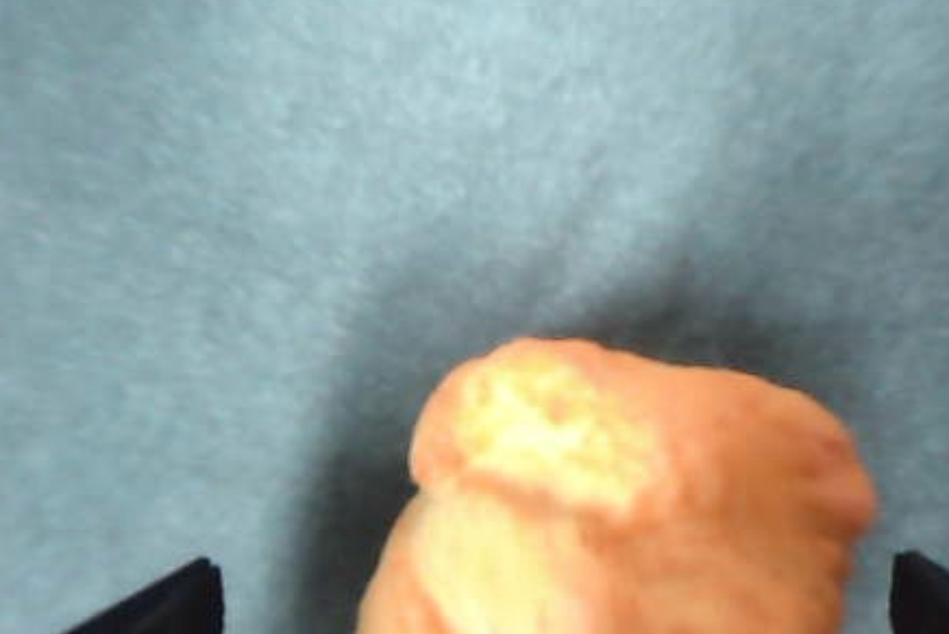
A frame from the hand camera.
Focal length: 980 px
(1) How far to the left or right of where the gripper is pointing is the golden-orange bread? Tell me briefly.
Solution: Measured left/right from the fingertips, the golden-orange bread sits 0.4 cm right.
